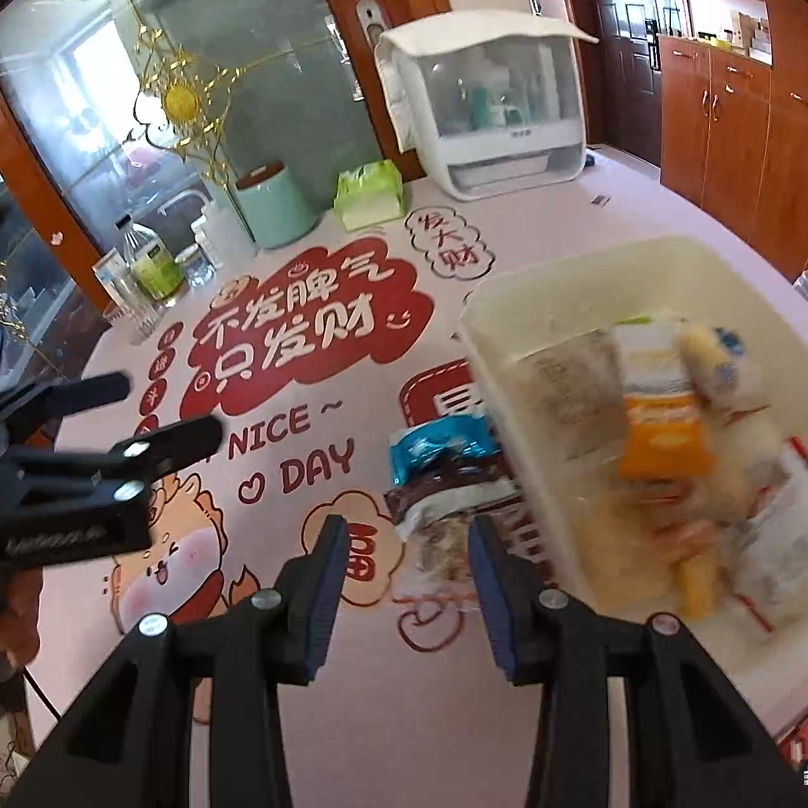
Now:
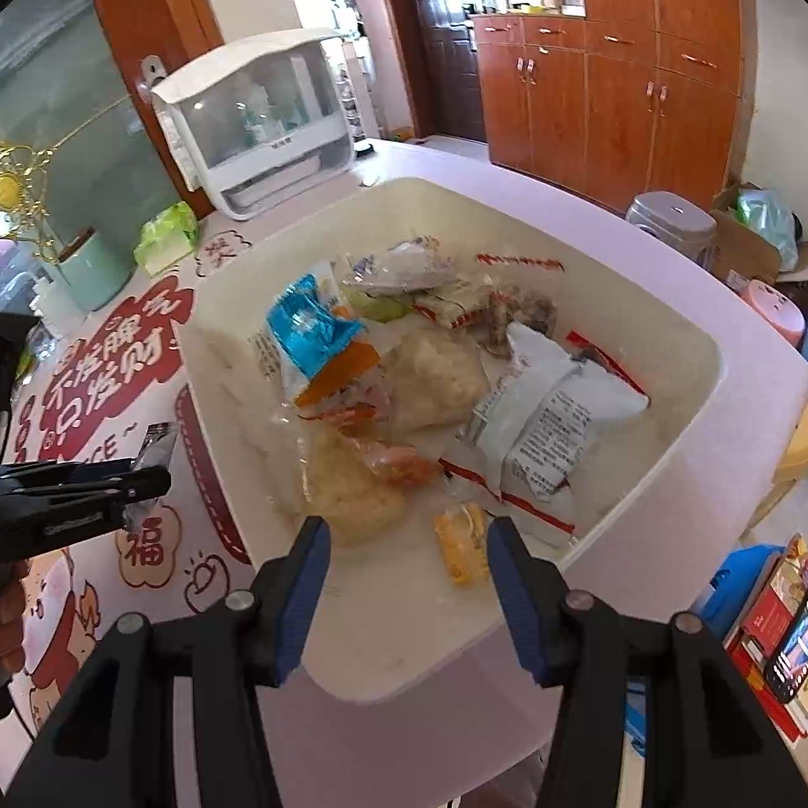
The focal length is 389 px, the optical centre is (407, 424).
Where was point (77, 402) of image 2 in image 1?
[247, 348]
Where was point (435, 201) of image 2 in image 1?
[716, 274]
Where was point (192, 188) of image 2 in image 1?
[402, 148]
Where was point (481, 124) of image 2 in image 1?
[656, 147]
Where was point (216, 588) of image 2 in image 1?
[442, 626]
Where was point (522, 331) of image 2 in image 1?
[791, 454]
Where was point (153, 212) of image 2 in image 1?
[354, 162]
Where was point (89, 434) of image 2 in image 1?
[266, 393]
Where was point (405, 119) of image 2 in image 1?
hidden
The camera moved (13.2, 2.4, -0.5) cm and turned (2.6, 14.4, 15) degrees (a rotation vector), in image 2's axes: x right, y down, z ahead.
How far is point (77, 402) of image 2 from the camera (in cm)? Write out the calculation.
In image 1: (247, 348)
Lens distortion: too large to triangulate
Depth by eye ≈ 38.0 cm
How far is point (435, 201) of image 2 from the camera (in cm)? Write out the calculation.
In image 1: (716, 274)
Lens distortion: too large to triangulate
Depth by eye ≈ 29.8 cm
